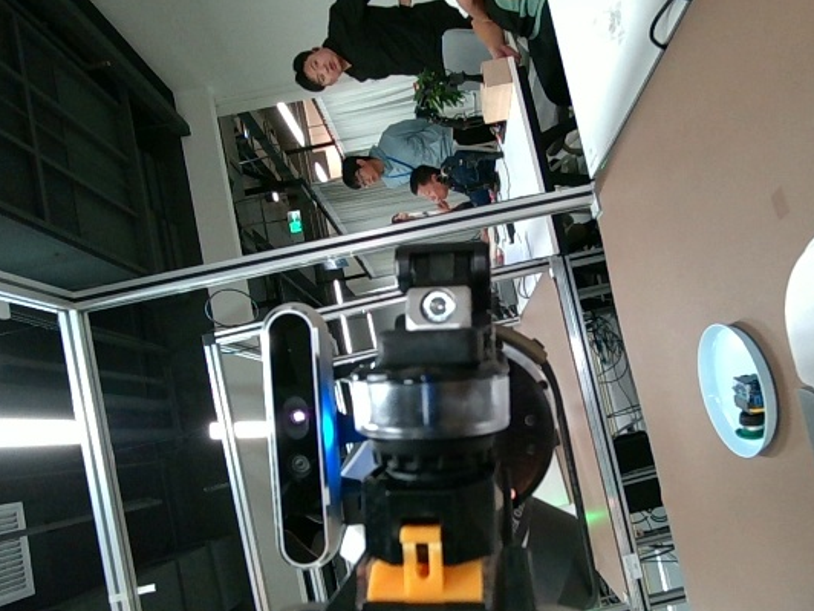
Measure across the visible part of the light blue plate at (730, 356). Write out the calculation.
True size ≈ 17.6 cm
Opposite edges: (721, 326), (754, 455)
Apparent size = √((754 - 721)² + (455 - 326)²) = 133 px
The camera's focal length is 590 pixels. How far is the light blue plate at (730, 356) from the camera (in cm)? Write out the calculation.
Depth = focal length · true size / apparent size = 590 · 17.6 / 133 = 78.1 cm
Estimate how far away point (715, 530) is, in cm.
102.5
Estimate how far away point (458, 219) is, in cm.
129.1
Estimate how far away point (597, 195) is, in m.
1.302
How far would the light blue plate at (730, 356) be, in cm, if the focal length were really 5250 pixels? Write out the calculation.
Depth = focal length · true size / apparent size = 5250 · 17.6 / 133 = 694.7 cm
